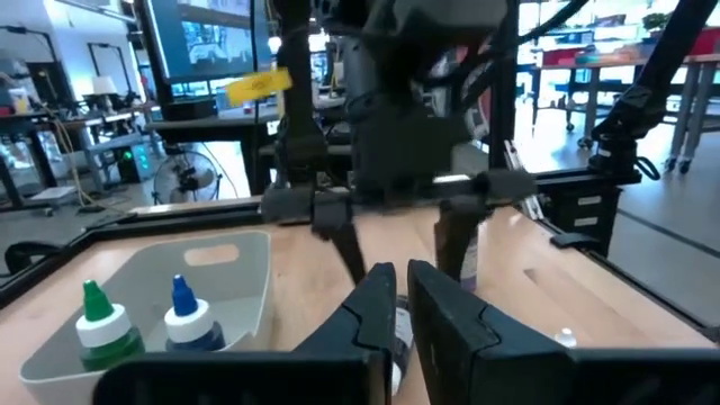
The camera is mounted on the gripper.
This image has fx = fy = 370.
[request] Scanning the image from left to right, would you reach the green-topped @ (102, 321) after or before the gripper?
[reply] before
[request] To centre the green-topped @ (102, 321) in the shot, which way should the camera pan, left or right?
[reply] left
[request] If the camera swivels sideways, in which direction, right or left, does the blue-topped bottle @ (186, 315) get centred before it is lost?
[reply] left
